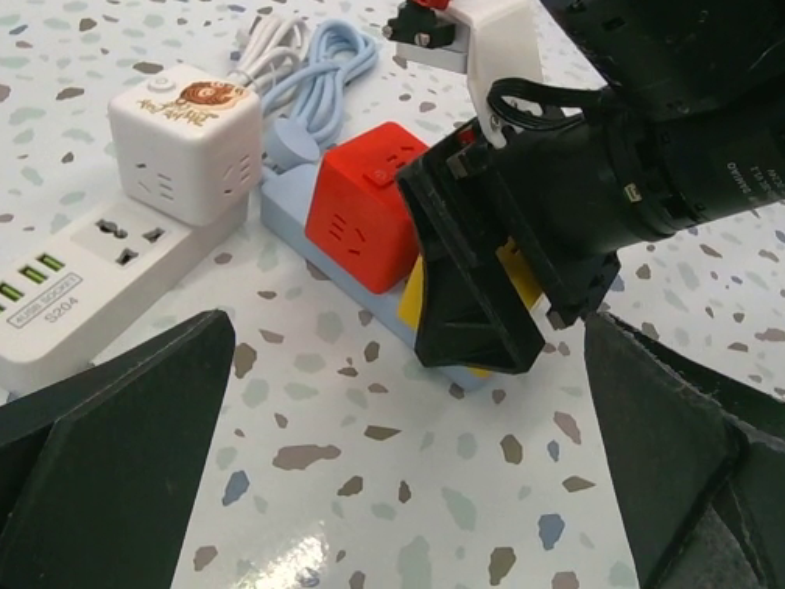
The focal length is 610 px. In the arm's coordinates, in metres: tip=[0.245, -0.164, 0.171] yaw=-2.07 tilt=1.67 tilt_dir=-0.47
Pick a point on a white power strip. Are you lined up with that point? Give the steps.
White power strip: pixel (44, 315)
Going straight down, the gripper lands at: (317, 557)
Error right in the picture ≈ -0.136 m
Error up in the picture ≈ 0.075 m
Picture right, in the arm's axes = (cos(yaw), sin(yaw)) = (cos(-2.07), sin(-2.07)) = (-0.479, -0.878)
Picture up, in the arm's axes = (-sin(yaw), cos(yaw)) = (0.878, -0.479)
Move = error right × picture right + error up × picture up = -0.136 × (-0.479, -0.878) + 0.075 × (0.878, -0.479) = (0.131, 0.083) m
Target = tip + move = (0.245, -0.164) + (0.131, 0.083) = (0.376, -0.081) m
Length of the move = √(0.131² + 0.083²) = 0.155 m
Lined up (within 0.02 m)? 0.155 ≥ 0.02, so no
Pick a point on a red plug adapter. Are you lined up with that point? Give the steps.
Red plug adapter: pixel (359, 222)
Going straight down, the gripper lands at: (317, 557)
Error right in the picture ≈ -0.007 m, ignoring height (the point only appears right of the landing spot because of the viewpoint)
Error up in the picture ≈ 0.134 m
Picture right, in the arm's axes = (cos(yaw), sin(yaw)) = (cos(-2.07), sin(-2.07)) = (-0.479, -0.878)
Picture up, in the arm's axes = (-sin(yaw), cos(yaw)) = (0.878, -0.479)
Move = error right × picture right + error up × picture up = -0.007 × (-0.479, -0.878) + 0.134 × (0.878, -0.479) = (0.121, -0.058) m
Target = tip + move = (0.245, -0.164) + (0.121, -0.058) = (0.366, -0.222) m
Length of the move = √(0.121² + (-0.058)²) = 0.134 m
Lined up (within 0.02 m)? 0.134 ≥ 0.02, so no
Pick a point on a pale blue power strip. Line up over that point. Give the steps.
Pale blue power strip: pixel (285, 193)
Going straight down, the gripper lands at: (317, 557)
Error right in the picture ≈ -0.049 m
Error up in the picture ≈ 0.186 m
Picture right, in the arm's axes = (cos(yaw), sin(yaw)) = (cos(-2.07), sin(-2.07)) = (-0.479, -0.878)
Picture up, in the arm's axes = (-sin(yaw), cos(yaw)) = (0.878, -0.479)
Move = error right × picture right + error up × picture up = -0.049 × (-0.479, -0.878) + 0.186 × (0.878, -0.479) = (0.187, -0.046) m
Target = tip + move = (0.245, -0.164) + (0.187, -0.046) = (0.432, -0.210) m
Length of the move = √(0.187² + (-0.046)²) = 0.193 m
Lined up before the move (within 0.02 m)? 0.193 ≥ 0.02, so no
